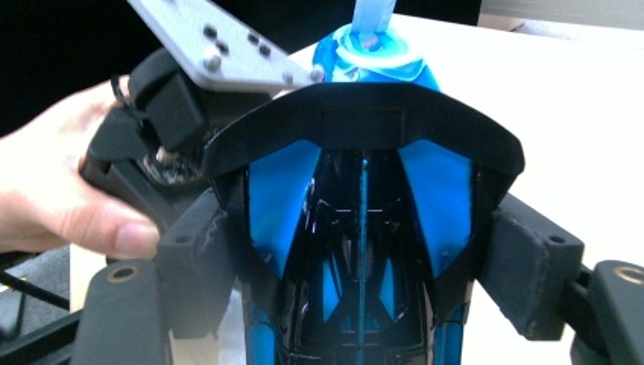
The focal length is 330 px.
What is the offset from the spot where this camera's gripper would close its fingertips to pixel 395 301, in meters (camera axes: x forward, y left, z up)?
(-0.033, -0.009, -0.022)

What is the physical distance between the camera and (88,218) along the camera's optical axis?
0.372ft

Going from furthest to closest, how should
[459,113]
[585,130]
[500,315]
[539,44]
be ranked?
1. [539,44]
2. [585,130]
3. [500,315]
4. [459,113]

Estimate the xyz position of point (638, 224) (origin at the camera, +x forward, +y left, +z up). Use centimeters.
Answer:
(21.4, -20.7, -2.8)

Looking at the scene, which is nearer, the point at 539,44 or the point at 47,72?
the point at 539,44

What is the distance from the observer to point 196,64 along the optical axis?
0.09 meters

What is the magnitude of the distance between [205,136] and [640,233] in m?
0.27

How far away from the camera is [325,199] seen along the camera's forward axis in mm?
75

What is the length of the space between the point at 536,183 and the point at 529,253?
0.747 ft

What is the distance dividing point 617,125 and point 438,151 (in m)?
0.32

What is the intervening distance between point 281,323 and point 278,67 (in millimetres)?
87

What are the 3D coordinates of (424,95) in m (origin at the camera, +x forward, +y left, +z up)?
(0.062, -0.019, 0.016)

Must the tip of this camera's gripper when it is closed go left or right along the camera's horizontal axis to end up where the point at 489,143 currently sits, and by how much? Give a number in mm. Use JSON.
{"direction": "right", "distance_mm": 25}

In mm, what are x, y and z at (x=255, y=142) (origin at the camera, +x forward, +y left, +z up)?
(65, 13, 8)

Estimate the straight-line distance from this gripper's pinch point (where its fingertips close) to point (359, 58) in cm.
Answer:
22.4

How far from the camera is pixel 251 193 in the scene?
0.07 m

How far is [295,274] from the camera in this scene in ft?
0.26

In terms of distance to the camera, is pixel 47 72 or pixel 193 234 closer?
pixel 193 234

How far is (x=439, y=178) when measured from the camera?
0.07 metres

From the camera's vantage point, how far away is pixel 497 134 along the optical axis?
65 mm

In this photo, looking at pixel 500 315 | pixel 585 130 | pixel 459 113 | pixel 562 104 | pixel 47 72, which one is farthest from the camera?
pixel 47 72

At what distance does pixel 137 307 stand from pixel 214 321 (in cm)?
2.4

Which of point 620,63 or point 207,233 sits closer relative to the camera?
point 207,233

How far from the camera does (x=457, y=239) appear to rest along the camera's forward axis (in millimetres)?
75

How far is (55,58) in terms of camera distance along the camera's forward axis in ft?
1.71

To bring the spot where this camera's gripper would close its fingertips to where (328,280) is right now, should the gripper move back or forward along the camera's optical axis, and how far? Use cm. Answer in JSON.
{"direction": "back", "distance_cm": 3.4}

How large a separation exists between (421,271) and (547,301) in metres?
0.03
